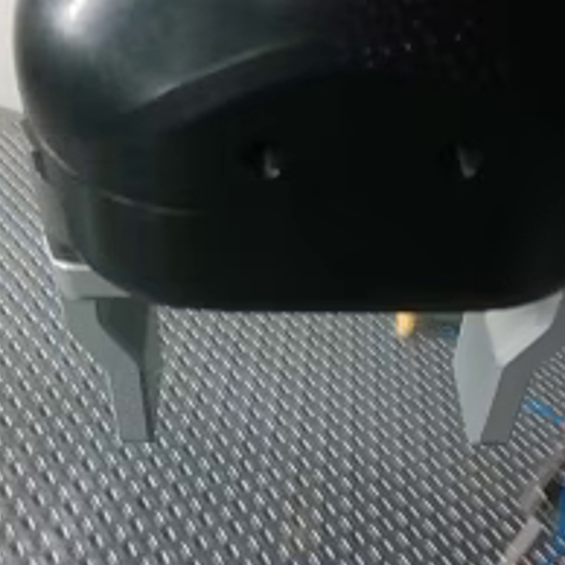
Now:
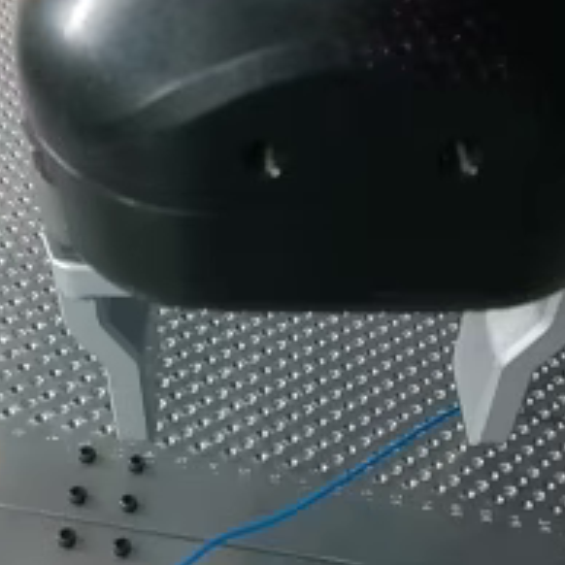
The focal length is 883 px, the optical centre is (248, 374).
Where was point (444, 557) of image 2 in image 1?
out of view
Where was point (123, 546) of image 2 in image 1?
out of view
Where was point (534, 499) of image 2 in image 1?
out of view
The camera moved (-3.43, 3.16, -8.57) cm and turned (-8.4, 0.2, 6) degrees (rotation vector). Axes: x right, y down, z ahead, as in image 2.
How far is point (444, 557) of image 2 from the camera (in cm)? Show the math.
In image 1: out of view, so can't triangulate
Estimated depth ≈ 53.8 cm
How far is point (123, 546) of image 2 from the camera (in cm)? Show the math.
In image 1: out of view, so can't triangulate
Estimated depth ≈ 49.2 cm
